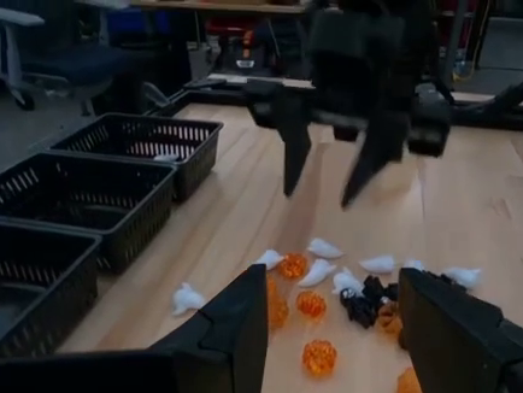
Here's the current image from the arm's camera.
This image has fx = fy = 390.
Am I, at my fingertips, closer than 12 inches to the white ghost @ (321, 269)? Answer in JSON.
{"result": true}

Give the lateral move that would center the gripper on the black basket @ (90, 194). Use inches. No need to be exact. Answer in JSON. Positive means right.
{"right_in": -10}

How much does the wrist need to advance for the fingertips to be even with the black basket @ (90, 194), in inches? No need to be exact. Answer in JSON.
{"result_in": 11}

